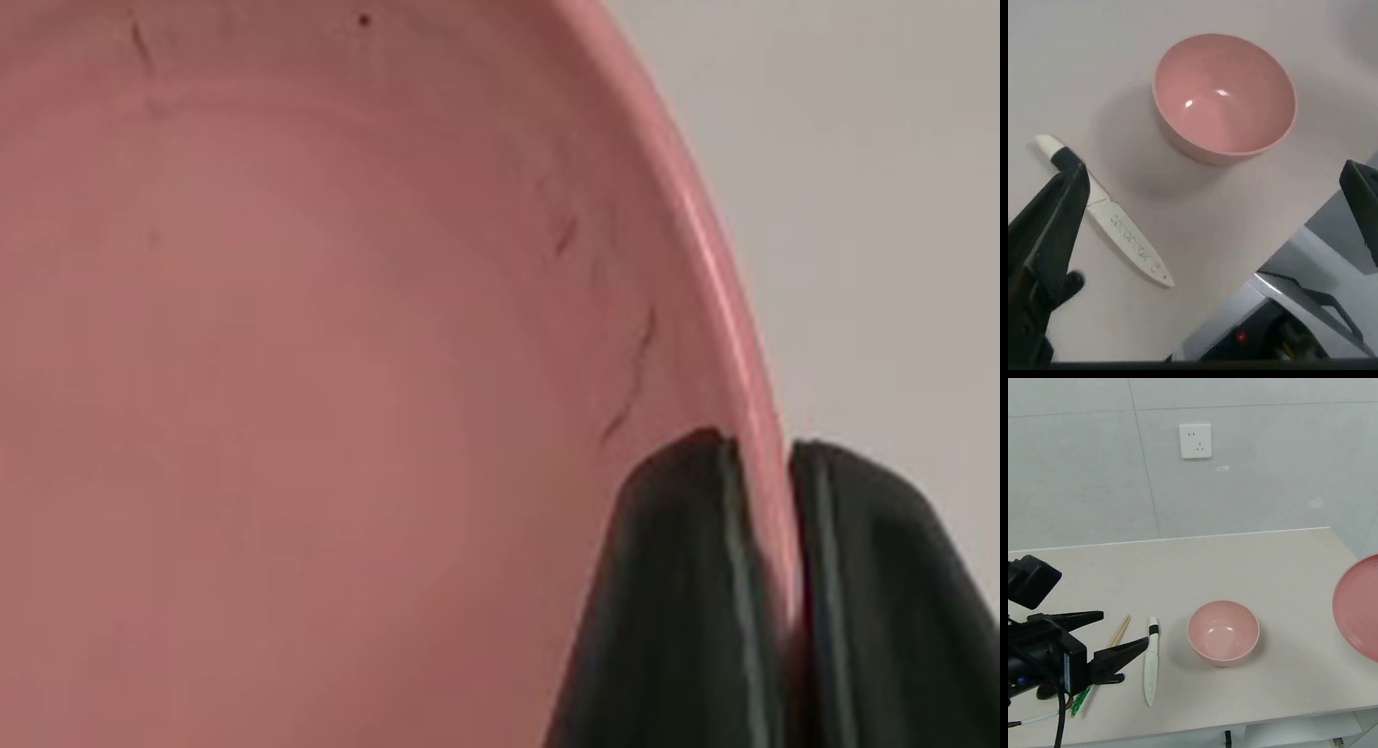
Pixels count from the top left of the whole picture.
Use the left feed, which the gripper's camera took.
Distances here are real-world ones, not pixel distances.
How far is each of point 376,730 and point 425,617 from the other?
0.53 inches

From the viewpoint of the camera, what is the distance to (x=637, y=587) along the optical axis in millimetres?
116

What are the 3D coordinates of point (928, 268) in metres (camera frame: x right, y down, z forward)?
(0.136, -0.033, 0.502)

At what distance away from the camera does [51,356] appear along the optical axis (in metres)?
0.20

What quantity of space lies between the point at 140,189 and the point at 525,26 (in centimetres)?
5.9

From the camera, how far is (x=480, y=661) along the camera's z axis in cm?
16.4

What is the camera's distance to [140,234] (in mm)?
199

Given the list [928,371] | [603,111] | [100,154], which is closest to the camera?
[603,111]

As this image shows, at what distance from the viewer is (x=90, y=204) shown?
203mm

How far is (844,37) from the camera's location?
0.59 meters

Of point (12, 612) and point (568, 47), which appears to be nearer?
point (568, 47)

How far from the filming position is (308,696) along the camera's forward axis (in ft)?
0.58

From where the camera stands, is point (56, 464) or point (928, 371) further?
point (928, 371)

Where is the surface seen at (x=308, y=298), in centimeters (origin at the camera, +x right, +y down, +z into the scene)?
(-2.1, -0.8, 18.5)

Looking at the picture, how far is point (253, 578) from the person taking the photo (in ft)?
0.60

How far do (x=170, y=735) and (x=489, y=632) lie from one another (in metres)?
0.05

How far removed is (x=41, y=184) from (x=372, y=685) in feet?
0.26
